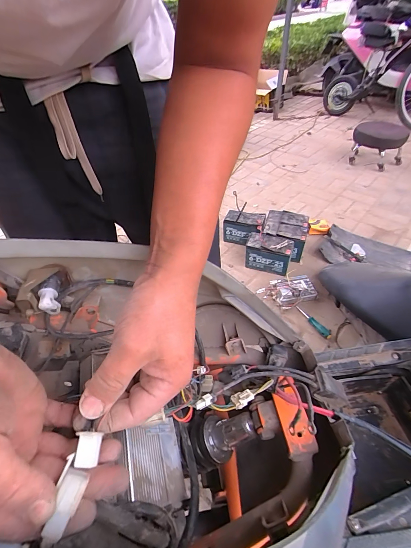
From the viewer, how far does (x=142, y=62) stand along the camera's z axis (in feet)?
1.167

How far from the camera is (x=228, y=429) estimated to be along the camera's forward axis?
34.6 cm

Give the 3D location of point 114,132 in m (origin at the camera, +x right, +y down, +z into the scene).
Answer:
(-0.120, -0.187, 0.357)

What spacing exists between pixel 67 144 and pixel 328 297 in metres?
0.942

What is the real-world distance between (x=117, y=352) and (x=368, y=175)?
64.47 inches

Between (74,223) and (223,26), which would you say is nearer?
(223,26)

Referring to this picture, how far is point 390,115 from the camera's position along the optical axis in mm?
1620

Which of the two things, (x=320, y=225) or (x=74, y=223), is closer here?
(x=74, y=223)

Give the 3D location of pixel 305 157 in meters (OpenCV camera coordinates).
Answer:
(0.639, -0.743, 1.718)

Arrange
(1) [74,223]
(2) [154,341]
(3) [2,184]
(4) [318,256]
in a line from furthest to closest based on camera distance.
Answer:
(4) [318,256] > (1) [74,223] > (3) [2,184] > (2) [154,341]

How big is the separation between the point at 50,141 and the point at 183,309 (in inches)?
11.39

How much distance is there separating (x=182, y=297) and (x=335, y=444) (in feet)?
0.775

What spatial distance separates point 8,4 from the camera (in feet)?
0.488

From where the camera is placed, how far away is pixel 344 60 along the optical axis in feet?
6.967

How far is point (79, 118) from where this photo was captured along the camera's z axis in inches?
13.17

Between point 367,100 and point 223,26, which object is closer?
point 223,26

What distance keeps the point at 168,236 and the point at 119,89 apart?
0.796 feet

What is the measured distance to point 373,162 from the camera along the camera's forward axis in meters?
1.445

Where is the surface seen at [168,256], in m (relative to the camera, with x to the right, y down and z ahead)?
(-0.029, -0.014, 0.211)

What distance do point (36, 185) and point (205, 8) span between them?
0.278 meters

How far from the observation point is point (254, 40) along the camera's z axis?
233 millimetres

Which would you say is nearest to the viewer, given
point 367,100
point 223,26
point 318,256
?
point 223,26

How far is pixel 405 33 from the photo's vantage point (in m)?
1.886
